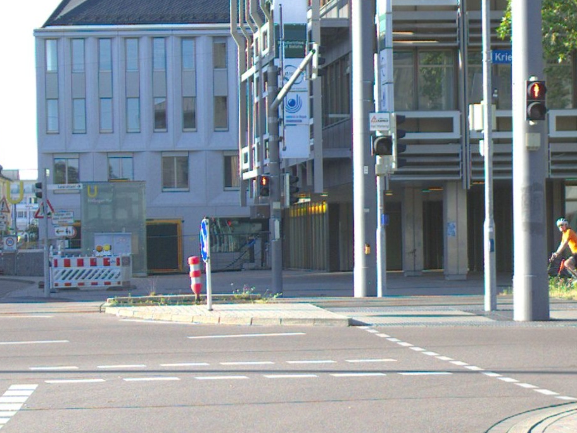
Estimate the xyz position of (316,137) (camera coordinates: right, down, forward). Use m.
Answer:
(0.85, -2.40, 66.98)

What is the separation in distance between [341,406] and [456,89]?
55277 millimetres

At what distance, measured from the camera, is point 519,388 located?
64.6 feet

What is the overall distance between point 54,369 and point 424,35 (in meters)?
45.6

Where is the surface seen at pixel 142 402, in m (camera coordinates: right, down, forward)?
(-1.24, 1.55, 18.30)

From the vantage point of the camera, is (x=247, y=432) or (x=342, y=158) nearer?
(x=247, y=432)

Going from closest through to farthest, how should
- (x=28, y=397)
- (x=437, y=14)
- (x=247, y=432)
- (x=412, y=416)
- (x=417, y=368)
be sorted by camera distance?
(x=247, y=432)
(x=412, y=416)
(x=28, y=397)
(x=417, y=368)
(x=437, y=14)

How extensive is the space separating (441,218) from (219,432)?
5960cm

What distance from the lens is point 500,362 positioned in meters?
22.7

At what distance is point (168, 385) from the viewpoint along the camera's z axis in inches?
797

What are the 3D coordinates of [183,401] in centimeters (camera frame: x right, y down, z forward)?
(-89, 156, 1841)

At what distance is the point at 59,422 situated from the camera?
54.0 feet

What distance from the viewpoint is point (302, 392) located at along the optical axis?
19.3m

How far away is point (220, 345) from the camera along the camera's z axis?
2549cm

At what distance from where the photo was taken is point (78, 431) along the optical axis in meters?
15.8

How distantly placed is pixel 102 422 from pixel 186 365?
6264mm

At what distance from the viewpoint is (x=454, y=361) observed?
910 inches

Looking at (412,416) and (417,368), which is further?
(417,368)

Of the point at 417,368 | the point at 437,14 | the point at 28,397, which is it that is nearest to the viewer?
the point at 28,397

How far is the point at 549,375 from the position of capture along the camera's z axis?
839 inches

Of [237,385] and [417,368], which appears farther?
[417,368]

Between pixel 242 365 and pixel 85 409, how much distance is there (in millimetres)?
5078

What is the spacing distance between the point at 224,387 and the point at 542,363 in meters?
4.41
